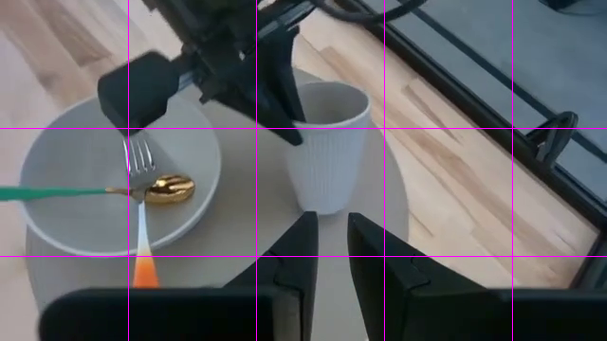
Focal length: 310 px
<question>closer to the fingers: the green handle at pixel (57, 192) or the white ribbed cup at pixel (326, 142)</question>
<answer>Looks like the white ribbed cup.</answer>
